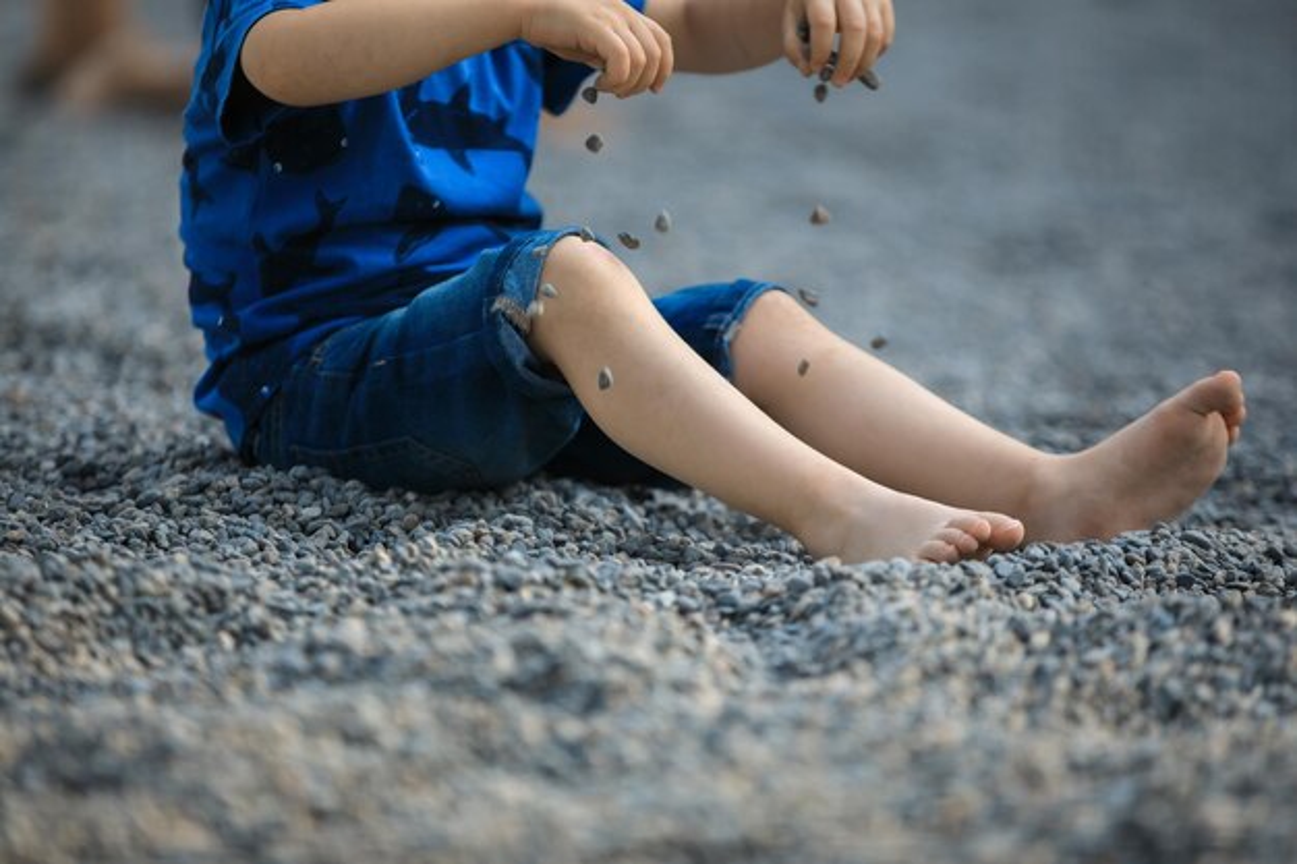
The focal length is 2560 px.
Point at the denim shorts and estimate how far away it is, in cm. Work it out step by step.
Position in the image: (465, 386)
Endpoints: (249, 436), (775, 286)
Size in pixels = √((775 − 249)² + (436 − 286)²) = 547 px
Real size ≈ 31.0 cm
Distance = focal length × real size ÷ size in pixels = 2560 × 31.0 ÷ 547 = 145.1 cm
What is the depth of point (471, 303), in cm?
140.5
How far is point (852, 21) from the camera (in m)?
1.46
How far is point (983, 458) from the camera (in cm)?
145.9
